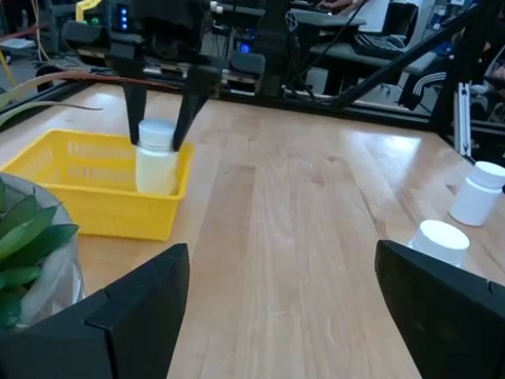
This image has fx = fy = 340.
Prompt: Would turning the camera to the right make the white bottle @ column 479, row 195 drift toward the edge of the frame?
[A] no [B] yes
Response: [A] no

Prompt: Which border of the frame, left or right, lies furthest from the basket @ column 81, row 163?
[A] right [B] left
Response: [A] right

Prompt: After a top-bottom mirror of this image, would the white bottle @ column 479, row 195 sit in the right or left half?
[A] left [B] right
Response: [B] right

Prompt: Suppose someone pokes the basket @ column 81, row 163 so it slides left in the picture; does it go away from the centre or toward the centre of the frame?
[A] away from the centre [B] toward the centre
Response: [A] away from the centre

